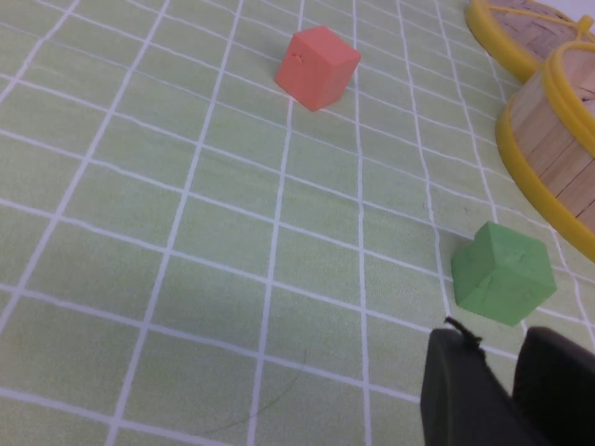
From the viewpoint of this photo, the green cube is 0.28m away.
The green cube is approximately 0.05m in width.
